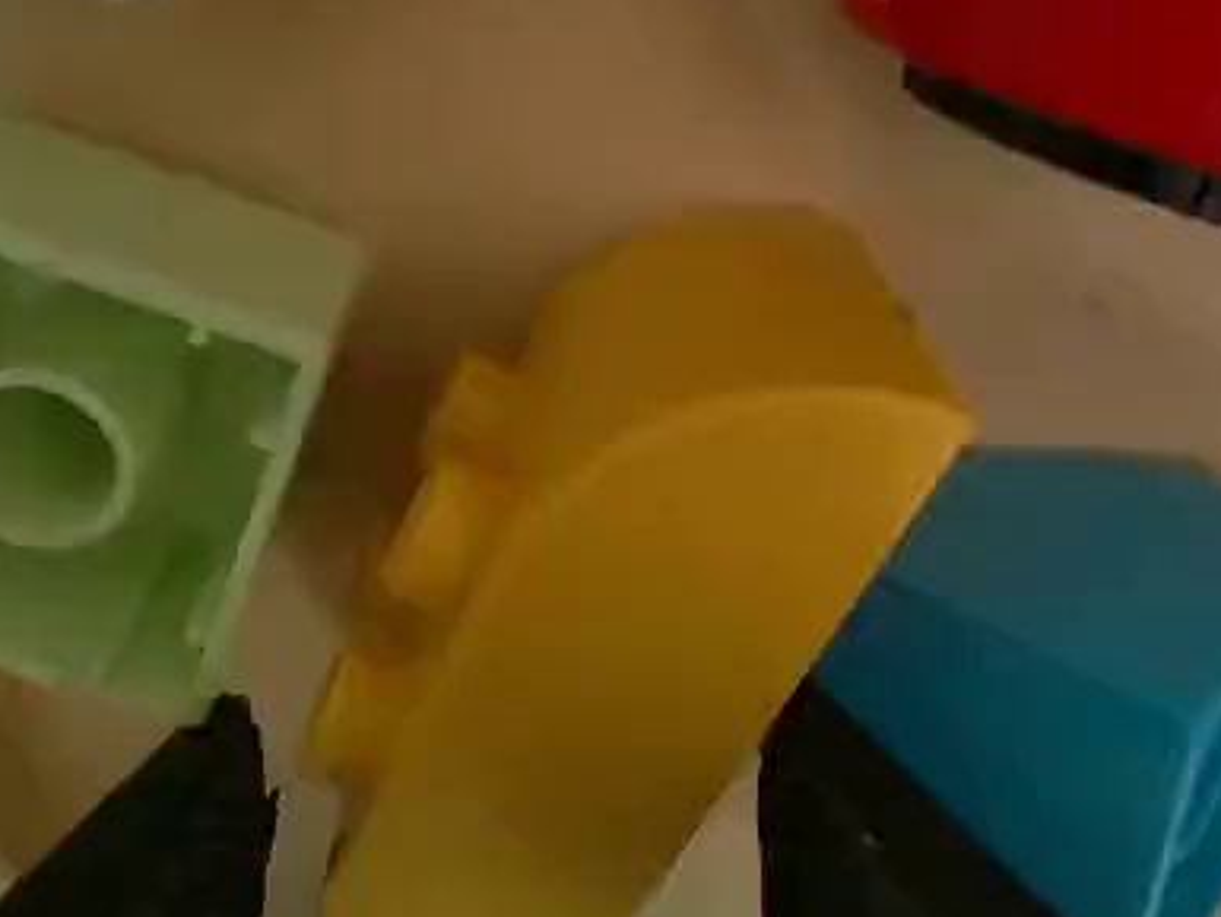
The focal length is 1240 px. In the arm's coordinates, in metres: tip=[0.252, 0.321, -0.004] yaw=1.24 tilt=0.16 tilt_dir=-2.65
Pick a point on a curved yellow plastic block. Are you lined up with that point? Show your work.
Curved yellow plastic block: pixel (639, 709)
Going straight down, the gripper lands at: (512, 753)
Offset right in the picture ≈ 0.009 m
Offset up in the picture ≈ 0.015 m
Picture right, in the arm's axes = (cos(yaw), sin(yaw)) = (cos(1.24), sin(1.24)) = (0.325, 0.946)
Picture up, in the arm's axes = (-sin(yaw), cos(yaw)) = (-0.946, 0.325)
Move = offset right × picture right + offset up × picture up = 0.009 × (0.325, 0.946) + 0.015 × (-0.946, 0.325) = (-0.011, 0.013) m
New position = tip + move = (0.252, 0.321) + (-0.011, 0.013) = (0.241, 0.334) m
Length of the move = √((-0.011)² + 0.013²) = 0.017 m
Lined up (within 0.02 m)? 0.017 < 0.02, so yes
